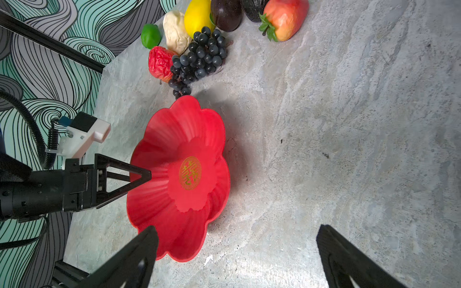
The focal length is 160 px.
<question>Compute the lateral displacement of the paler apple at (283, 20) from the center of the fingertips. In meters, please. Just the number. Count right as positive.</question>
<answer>+0.068</answer>
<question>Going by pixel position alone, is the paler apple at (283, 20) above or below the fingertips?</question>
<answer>above</answer>
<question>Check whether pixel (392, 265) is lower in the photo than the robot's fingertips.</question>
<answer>yes</answer>
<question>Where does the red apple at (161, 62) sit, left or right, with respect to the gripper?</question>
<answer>left</answer>
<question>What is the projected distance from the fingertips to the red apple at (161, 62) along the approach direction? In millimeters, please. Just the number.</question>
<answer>342</answer>
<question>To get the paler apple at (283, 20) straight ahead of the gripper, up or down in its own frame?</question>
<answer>up</answer>
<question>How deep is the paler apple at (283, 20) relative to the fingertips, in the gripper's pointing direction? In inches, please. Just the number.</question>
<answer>8.7</answer>
